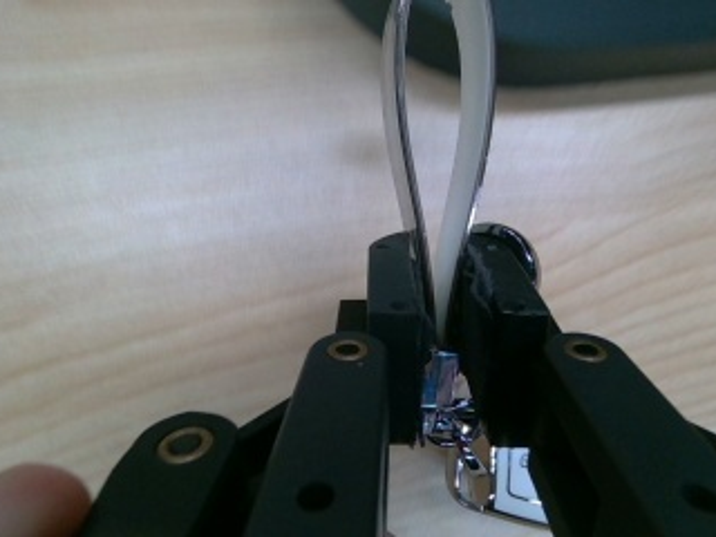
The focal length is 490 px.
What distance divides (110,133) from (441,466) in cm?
14.1

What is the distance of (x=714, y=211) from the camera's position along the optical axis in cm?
15.9

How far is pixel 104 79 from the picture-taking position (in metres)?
0.147

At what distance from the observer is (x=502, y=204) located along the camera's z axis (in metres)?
0.154

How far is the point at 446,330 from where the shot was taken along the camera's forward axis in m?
0.102

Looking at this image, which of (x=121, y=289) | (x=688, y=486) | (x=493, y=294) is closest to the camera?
(x=688, y=486)

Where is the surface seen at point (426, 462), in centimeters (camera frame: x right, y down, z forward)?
(2.1, 5.9, 14.8)

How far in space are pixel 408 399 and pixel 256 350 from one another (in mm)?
76

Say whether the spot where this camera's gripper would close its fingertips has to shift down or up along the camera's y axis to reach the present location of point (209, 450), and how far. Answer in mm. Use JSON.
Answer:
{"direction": "down", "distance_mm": 20}

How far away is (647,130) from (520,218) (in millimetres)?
56

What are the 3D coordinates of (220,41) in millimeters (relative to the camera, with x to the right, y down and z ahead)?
(-42, -69, 150)

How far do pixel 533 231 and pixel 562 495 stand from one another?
0.101 metres

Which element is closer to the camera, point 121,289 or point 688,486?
point 688,486

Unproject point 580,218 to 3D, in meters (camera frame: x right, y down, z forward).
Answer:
(0.074, -0.017, 0.155)

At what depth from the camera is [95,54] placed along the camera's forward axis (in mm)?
148

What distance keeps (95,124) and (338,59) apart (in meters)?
0.075

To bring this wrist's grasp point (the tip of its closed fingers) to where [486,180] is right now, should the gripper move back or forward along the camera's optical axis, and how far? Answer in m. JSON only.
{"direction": "forward", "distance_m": 0.043}

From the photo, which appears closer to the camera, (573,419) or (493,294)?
(573,419)

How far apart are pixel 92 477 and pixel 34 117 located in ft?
0.344

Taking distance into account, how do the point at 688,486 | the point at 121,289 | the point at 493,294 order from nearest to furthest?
the point at 688,486 < the point at 493,294 < the point at 121,289

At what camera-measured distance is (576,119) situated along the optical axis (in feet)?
0.515

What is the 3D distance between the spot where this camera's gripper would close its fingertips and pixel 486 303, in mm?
26

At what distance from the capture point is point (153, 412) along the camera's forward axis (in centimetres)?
14.4

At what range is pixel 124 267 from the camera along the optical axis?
0.145 meters

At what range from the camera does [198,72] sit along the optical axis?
0.490 ft

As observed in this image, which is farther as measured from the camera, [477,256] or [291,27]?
[291,27]

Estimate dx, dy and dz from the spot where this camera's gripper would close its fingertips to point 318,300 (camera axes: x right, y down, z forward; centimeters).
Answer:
(-2.8, 0.8, 3.8)
